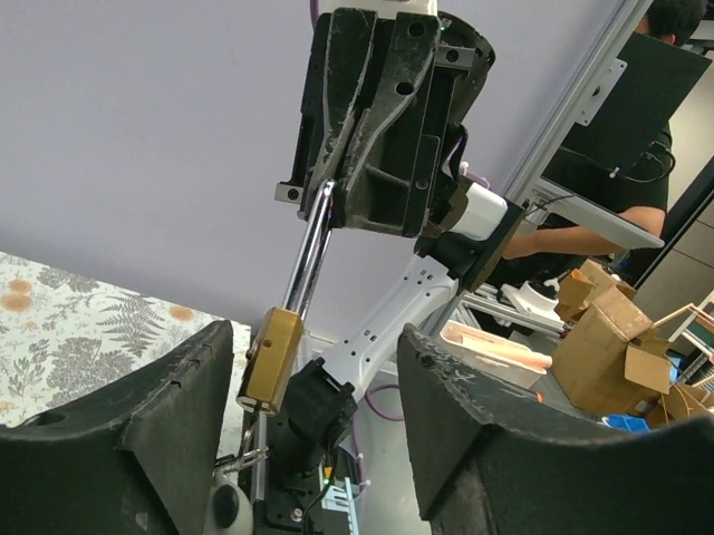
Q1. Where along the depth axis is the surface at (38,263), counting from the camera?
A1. Looks like 28.7 inches.

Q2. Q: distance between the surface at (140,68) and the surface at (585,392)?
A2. 122.0 inches or so.

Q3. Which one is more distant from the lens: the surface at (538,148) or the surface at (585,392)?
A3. Looks like the surface at (585,392).

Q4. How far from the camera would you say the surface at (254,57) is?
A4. I'd estimate 26.8 inches.

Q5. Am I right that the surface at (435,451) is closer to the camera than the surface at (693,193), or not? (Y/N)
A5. Y

